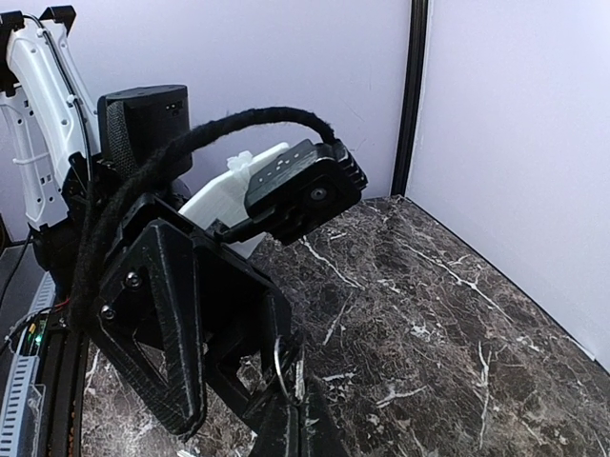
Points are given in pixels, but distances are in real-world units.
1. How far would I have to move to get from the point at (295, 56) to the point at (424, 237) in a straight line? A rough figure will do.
I get 46 cm.
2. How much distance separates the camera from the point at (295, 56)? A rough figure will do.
The point at (295, 56) sits about 61 cm away.
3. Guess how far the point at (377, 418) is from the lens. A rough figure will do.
32 cm from the camera.
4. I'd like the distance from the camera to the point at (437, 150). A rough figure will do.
Its depth is about 71 cm.
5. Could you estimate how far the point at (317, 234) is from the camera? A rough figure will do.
Roughly 64 cm.
